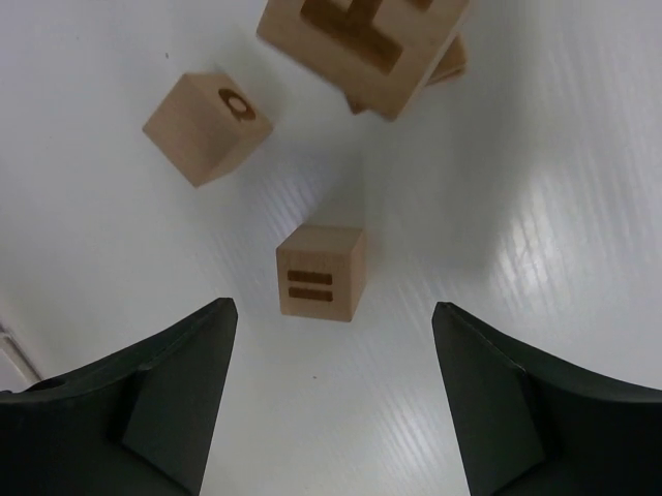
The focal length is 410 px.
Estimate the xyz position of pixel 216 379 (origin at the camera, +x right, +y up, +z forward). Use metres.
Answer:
(-0.038, -0.040, 0.127)

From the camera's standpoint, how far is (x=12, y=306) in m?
0.25

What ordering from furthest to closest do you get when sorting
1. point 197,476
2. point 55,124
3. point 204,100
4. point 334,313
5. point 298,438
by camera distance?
1. point 298,438
2. point 55,124
3. point 334,313
4. point 204,100
5. point 197,476

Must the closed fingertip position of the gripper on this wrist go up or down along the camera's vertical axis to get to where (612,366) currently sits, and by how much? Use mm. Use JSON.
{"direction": "down", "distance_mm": 27}

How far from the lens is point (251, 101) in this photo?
0.543ft

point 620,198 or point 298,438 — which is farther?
point 298,438

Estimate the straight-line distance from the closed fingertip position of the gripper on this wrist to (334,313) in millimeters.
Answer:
13

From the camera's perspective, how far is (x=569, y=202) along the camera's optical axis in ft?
0.50

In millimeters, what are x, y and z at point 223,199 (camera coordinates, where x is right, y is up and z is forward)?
(-52, 24, 186)

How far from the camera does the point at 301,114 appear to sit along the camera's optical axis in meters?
0.16

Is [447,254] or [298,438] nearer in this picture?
[447,254]

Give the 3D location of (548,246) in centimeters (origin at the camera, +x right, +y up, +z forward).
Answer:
(8.3, 0.3, 16.0)

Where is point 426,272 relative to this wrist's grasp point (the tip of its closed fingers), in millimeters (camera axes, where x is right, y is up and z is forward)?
(41, 13, 27)

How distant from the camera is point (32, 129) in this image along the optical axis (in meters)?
0.20

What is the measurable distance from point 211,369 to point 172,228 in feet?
0.33

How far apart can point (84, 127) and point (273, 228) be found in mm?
101

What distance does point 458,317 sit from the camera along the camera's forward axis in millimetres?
121

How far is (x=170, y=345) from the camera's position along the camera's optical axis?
0.10m

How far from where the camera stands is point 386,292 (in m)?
0.18

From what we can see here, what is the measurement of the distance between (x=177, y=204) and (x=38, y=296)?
121 mm

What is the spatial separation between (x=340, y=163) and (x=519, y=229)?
0.249 feet

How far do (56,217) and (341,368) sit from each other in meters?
0.17

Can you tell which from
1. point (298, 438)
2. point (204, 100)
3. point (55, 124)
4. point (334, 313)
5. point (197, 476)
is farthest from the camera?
point (298, 438)

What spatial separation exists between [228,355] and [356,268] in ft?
0.19

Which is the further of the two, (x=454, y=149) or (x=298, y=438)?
(x=298, y=438)

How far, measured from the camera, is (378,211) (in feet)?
0.56

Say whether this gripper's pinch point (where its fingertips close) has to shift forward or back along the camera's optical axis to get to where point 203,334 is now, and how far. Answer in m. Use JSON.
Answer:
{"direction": "back", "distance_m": 0.035}
